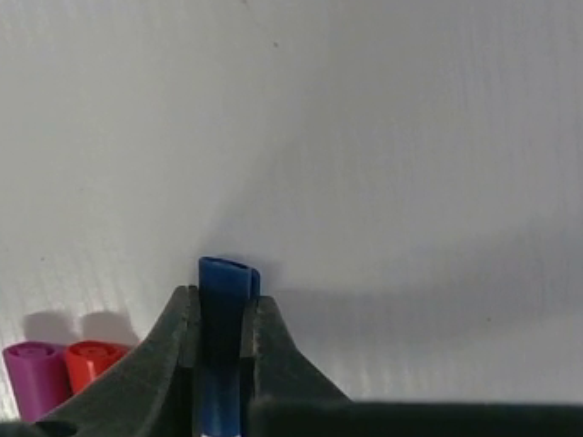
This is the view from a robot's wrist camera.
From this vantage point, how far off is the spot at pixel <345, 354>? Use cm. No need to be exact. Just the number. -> 16
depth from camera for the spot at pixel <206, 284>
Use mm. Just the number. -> 149
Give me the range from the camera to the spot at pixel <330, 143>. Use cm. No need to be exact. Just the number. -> 15
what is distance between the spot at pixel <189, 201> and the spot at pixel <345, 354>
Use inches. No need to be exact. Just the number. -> 2
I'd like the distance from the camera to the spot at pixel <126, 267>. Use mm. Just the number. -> 151
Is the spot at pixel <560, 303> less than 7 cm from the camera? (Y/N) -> N
